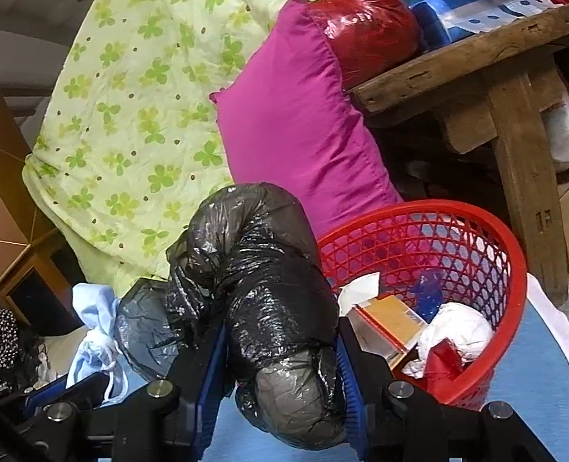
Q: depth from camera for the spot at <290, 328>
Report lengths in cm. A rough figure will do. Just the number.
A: 10
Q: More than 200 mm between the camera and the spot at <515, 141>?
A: Yes
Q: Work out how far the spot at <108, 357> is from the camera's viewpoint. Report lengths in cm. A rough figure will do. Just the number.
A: 18
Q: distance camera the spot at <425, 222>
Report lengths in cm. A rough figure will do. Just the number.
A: 31
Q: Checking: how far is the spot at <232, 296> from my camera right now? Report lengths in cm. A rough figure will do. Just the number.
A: 11
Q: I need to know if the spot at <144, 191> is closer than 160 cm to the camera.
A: Yes
